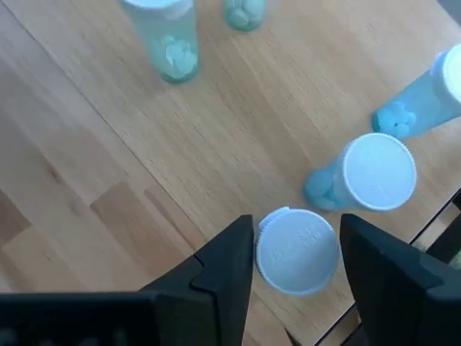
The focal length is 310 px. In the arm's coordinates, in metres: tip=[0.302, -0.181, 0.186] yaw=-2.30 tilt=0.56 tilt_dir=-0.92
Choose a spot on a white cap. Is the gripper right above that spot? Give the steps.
White cap: at (297, 253)
Where the gripper would land: (302, 226)
Error right in the picture ≈ -0.005 m
Error up in the picture ≈ -0.008 m
Picture right, in the arm's axes = (cos(yaw), sin(yaw)) = (cos(-2.30), sin(-2.30)) = (-0.666, -0.746)
Picture up, in the arm's axes = (-sin(yaw), cos(yaw)) = (0.746, -0.666)
Move = error right · picture right + error up · picture up = -0.005 · (-0.666, -0.746) + (-0.008) · (0.746, -0.666) = (-0.003, 0.009) m
Target = tip + move = (0.302, -0.181) + (-0.003, 0.009) = (0.299, -0.172) m
Length of the move = √((-0.003)² + 0.009²) = 0.009 m
Lined up (within 0.02 m)? 0.009 < 0.02, so yes
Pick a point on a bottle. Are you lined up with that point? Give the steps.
Bottle: at (459, 87)
Where the gripper would land: (302, 226)
Error right in the picture ≈ 0.055 m
Error up in the picture ≈ 0.049 m
Picture right, in the arm's axes = (cos(yaw), sin(yaw)) = (cos(-2.30), sin(-2.30)) = (-0.666, -0.746)
Picture up, in the arm's axes = (-sin(yaw), cos(yaw)) = (0.746, -0.666)
Move = error right · picture right + error up · picture up = 0.055 · (-0.666, -0.746) + 0.049 · (0.746, -0.666) = (0.000, -0.074) m
Target = tip + move = (0.302, -0.181) + (0.000, -0.074) = (0.302, -0.255) m
Length of the move = √(0.000² + (-0.074)²) = 0.074 m
Lined up (within 0.02 m)? 0.074 ≥ 0.02, so no
